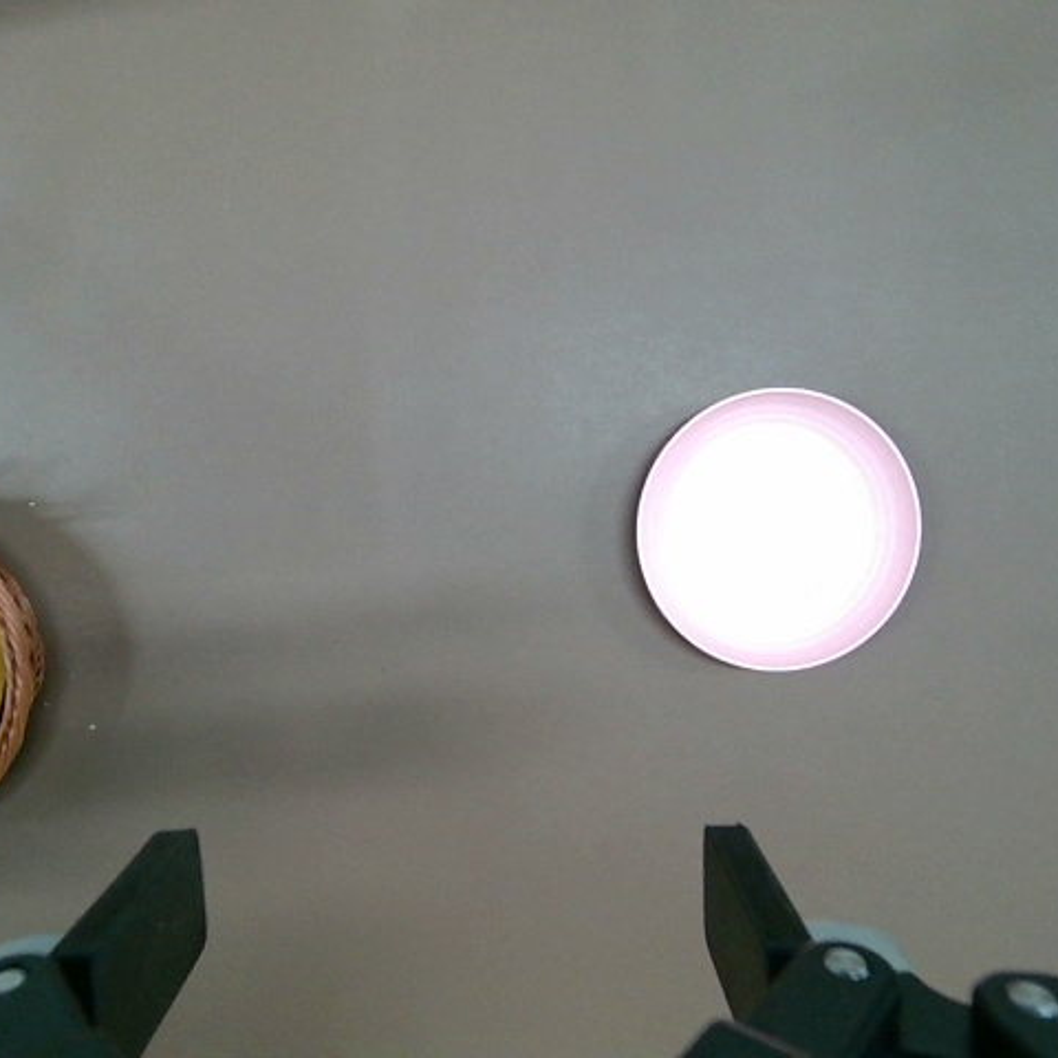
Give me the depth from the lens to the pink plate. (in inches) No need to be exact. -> Approx. 24 in
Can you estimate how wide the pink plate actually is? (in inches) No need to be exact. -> Approx. 8 in
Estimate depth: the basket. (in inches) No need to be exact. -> Approx. 22 in
